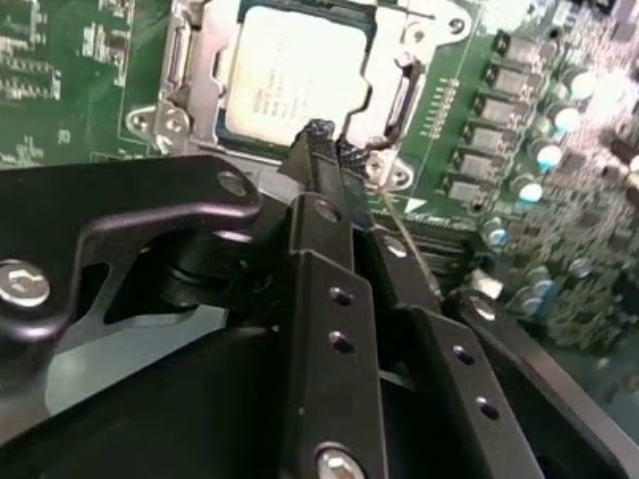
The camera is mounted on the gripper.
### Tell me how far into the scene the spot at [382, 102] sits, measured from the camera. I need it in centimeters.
20.5 cm

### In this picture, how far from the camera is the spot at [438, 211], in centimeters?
23.7 cm

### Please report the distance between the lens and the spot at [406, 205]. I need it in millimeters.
235 mm

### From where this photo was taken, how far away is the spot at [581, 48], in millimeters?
207 mm

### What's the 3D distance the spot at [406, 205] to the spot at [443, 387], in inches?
6.0 in

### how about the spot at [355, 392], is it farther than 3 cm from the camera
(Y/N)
Y

